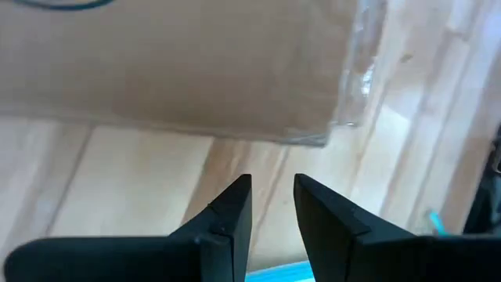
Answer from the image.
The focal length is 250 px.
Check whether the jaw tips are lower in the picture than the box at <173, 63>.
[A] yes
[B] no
A
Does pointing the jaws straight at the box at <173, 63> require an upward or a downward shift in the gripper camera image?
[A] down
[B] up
B
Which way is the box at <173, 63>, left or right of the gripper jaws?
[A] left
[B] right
A
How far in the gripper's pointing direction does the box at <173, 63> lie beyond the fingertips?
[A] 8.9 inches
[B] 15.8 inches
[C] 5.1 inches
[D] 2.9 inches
D
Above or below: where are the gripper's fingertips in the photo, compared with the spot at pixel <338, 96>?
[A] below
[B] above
A
